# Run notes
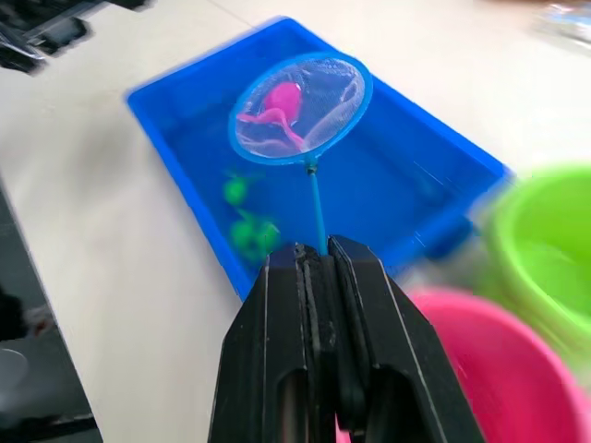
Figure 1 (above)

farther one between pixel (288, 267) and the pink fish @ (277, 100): The pink fish @ (277, 100).
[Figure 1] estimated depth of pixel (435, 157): 10.9 in.
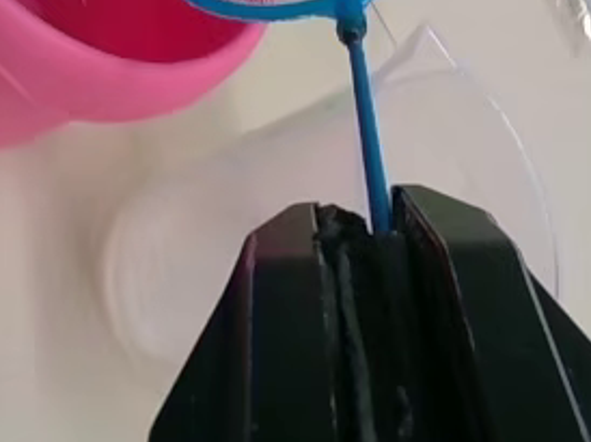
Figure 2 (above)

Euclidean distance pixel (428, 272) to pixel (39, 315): 7.2 in.
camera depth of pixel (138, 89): 7.5 in.
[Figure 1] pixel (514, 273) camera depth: 7.3 in.
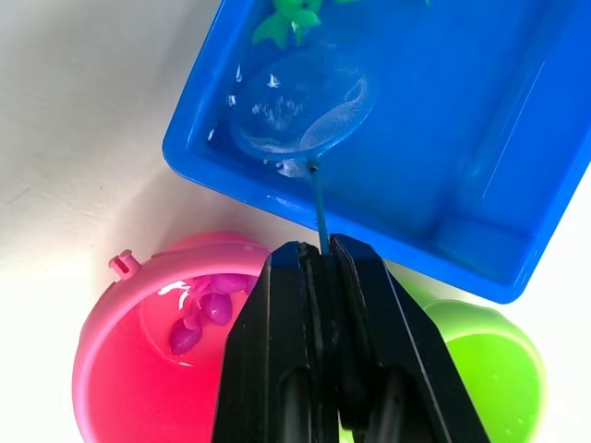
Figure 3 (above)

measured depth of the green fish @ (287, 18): 6.8 in.
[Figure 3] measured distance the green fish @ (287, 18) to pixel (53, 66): 4.6 in.
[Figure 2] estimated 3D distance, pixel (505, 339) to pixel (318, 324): 0.6 in.
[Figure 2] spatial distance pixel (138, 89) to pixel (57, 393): 3.7 in.
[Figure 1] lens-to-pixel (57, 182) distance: 15.5 in.
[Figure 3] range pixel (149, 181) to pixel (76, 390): 4.0 in.
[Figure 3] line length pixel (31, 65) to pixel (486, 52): 10.0 in.
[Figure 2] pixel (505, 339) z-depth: 2.5 in.
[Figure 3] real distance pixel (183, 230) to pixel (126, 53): 3.7 in.
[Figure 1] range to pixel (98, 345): 10.9 in.
